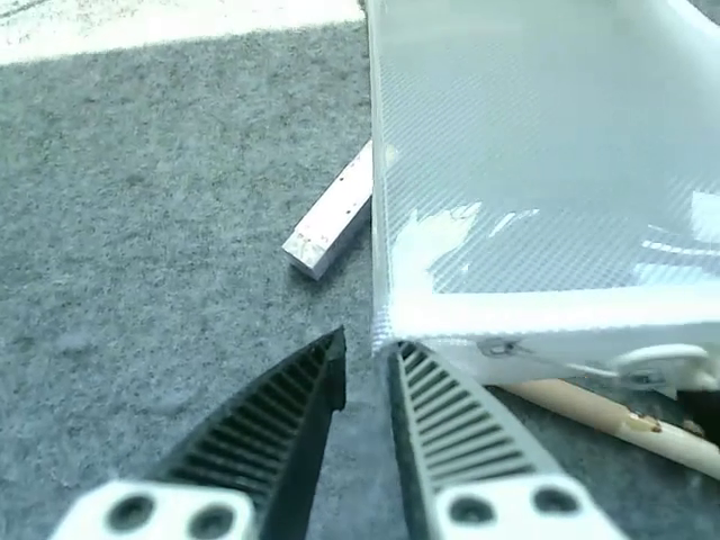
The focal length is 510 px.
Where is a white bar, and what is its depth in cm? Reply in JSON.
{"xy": [332, 215], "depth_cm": 19.4}
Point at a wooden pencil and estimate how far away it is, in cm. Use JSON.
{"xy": [608, 411], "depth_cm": 16.3}
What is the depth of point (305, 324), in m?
0.196
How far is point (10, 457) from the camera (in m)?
0.185
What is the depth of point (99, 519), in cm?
7.1
